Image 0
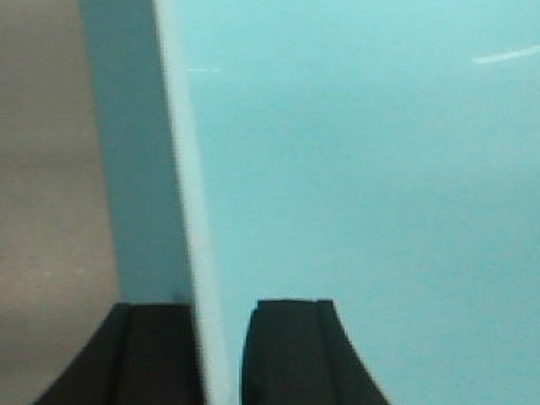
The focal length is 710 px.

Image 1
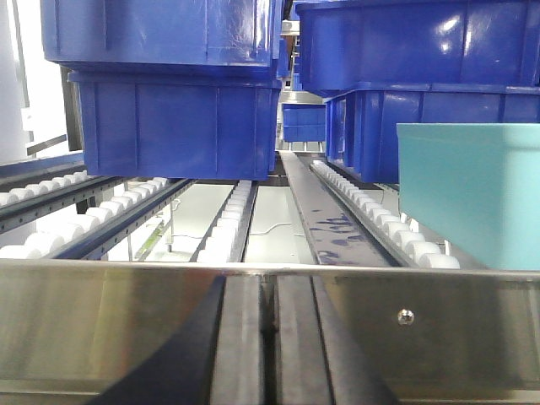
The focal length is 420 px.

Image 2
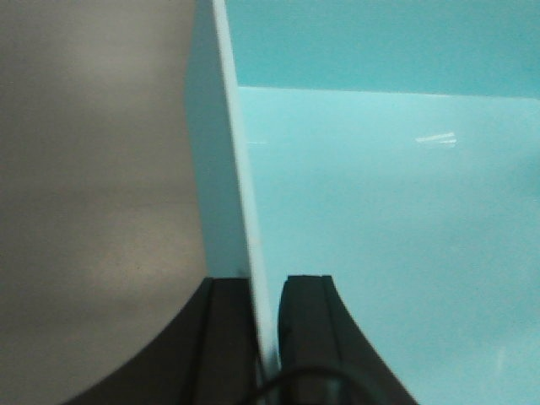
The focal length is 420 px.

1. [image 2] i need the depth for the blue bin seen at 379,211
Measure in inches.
9.5 in
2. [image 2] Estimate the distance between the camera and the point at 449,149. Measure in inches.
10.6 in
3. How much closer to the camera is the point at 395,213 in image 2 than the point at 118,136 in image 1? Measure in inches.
18.4 in
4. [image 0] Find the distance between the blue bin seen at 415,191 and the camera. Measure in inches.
9.2 in
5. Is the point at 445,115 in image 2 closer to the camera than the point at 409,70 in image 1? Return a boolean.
true
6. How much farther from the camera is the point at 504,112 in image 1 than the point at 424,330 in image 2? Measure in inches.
17.5 in
